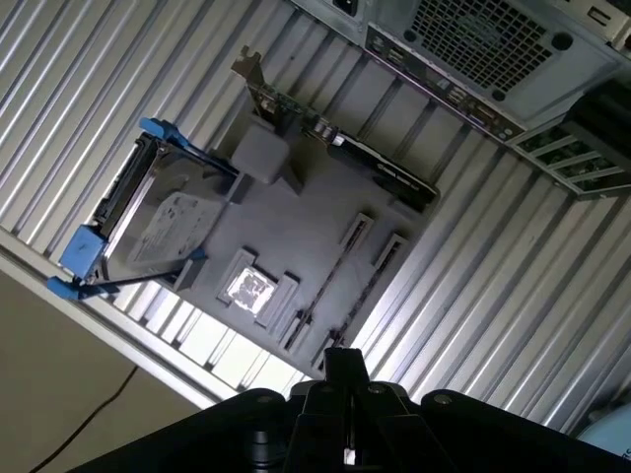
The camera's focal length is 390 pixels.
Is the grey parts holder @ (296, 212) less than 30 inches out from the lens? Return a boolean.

True

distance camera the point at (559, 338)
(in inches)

14.5

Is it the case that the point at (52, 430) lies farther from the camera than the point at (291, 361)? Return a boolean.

True

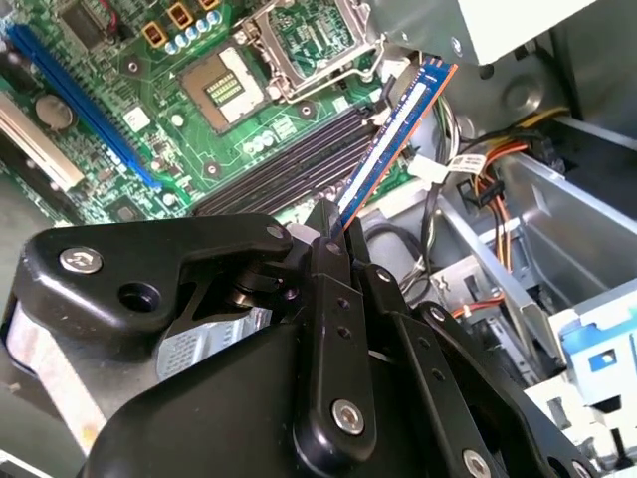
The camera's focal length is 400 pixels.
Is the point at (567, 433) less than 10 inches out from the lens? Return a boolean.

True

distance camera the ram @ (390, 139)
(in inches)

5.5

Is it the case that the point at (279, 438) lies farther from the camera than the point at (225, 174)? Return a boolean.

False

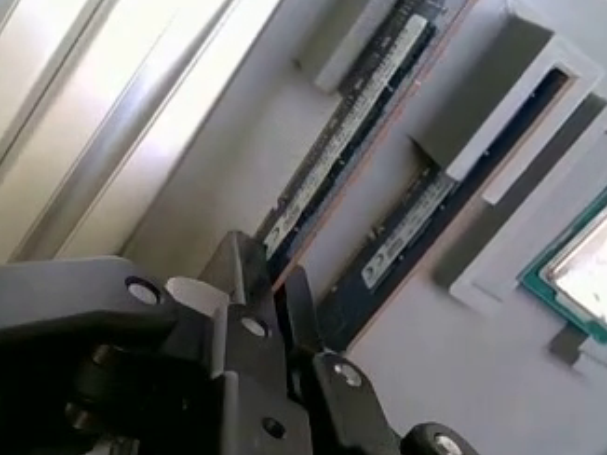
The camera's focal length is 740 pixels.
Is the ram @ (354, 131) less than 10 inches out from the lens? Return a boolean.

True

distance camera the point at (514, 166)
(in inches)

6.7

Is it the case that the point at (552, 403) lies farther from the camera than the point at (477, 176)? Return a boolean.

True

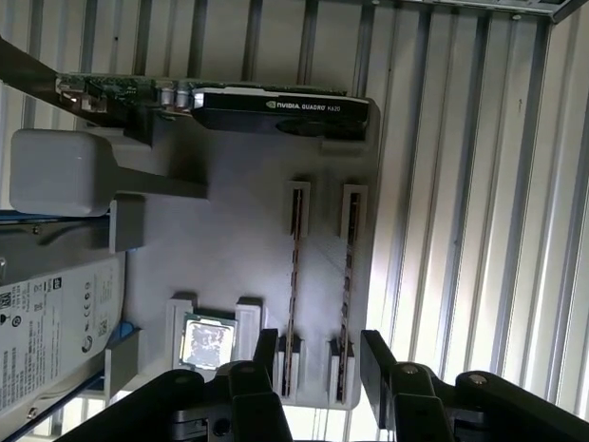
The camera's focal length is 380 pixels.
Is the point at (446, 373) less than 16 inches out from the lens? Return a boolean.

True

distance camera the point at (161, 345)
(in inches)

10.5

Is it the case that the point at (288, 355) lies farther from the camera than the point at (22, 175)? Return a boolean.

True

